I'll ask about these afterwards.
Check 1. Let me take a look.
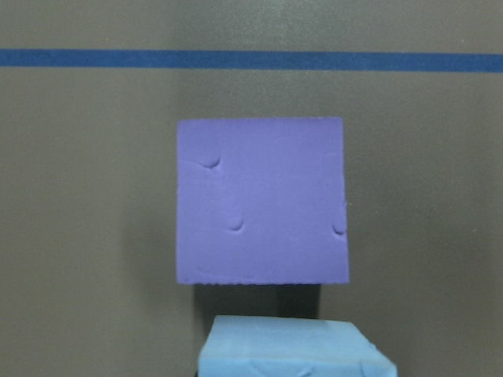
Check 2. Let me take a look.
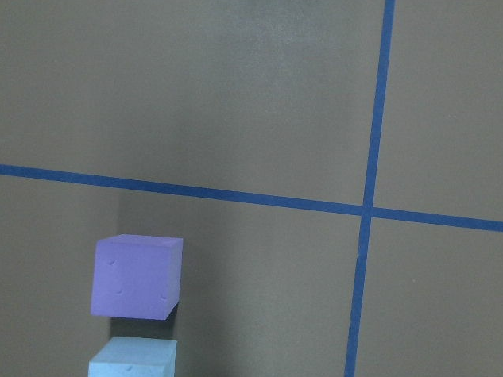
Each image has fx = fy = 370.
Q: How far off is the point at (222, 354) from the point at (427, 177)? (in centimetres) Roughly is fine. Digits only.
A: 26
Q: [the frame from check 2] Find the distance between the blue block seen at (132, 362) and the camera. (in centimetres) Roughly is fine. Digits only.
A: 30
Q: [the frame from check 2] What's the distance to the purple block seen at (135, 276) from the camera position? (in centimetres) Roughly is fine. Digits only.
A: 30
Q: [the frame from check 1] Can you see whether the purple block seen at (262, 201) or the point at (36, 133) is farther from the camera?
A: point at (36, 133)
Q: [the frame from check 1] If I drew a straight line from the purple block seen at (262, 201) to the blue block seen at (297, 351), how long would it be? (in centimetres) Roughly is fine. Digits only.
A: 5
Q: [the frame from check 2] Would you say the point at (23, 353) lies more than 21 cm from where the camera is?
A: yep
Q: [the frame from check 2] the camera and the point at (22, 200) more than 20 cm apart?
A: yep
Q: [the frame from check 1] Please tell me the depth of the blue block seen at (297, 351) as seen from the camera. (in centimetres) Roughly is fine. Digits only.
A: 13
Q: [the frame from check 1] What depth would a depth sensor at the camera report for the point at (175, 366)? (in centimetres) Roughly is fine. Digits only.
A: 19
